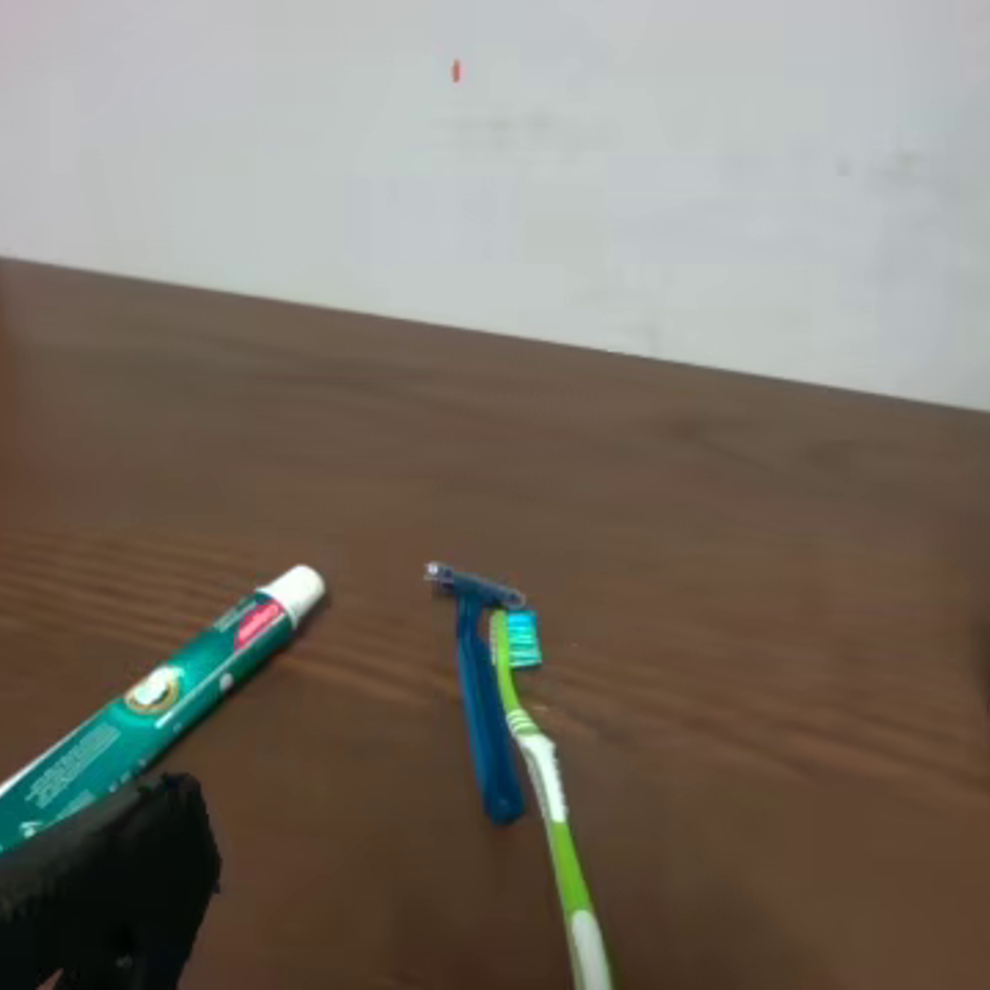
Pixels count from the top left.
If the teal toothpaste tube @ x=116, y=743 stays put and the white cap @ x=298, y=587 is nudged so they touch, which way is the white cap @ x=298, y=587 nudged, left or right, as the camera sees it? left
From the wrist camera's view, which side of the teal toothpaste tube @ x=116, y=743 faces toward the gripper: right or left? right
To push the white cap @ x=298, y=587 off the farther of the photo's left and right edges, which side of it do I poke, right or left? left
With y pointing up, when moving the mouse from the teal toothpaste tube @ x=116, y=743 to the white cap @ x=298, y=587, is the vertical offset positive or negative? positive
